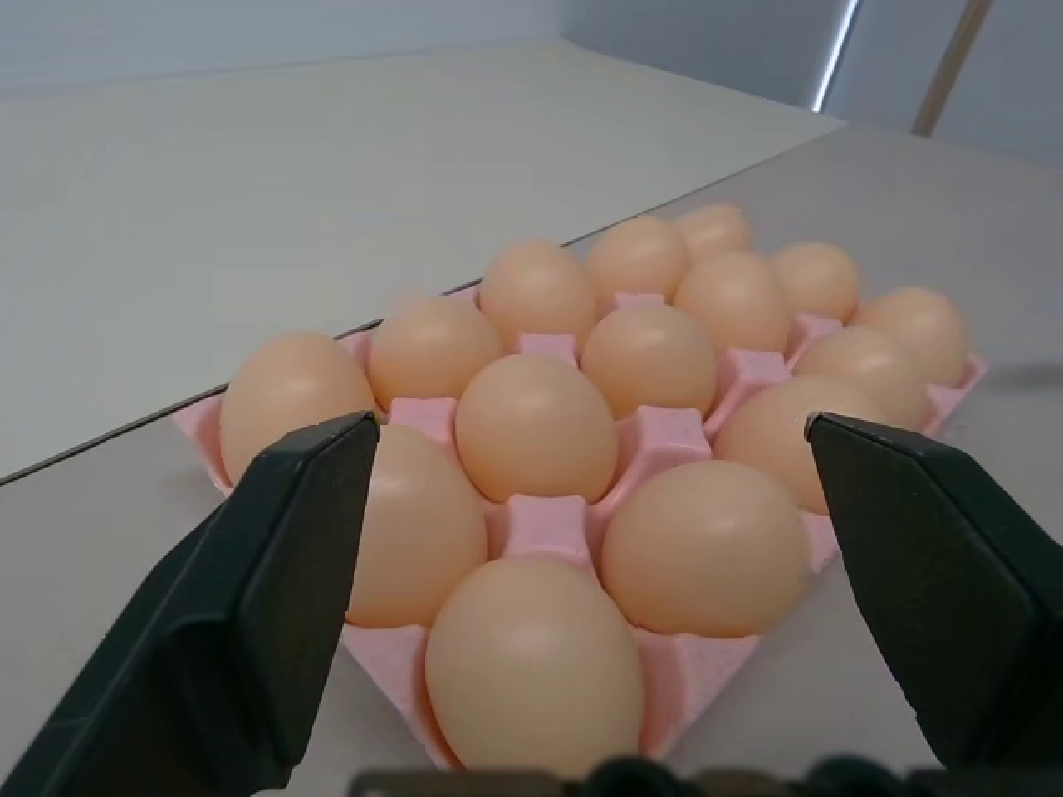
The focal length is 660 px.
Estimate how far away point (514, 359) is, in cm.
16.2
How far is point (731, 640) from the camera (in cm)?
12.8
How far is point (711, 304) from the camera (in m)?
0.212
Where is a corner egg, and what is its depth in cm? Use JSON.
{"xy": [535, 663], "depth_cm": 11.1}
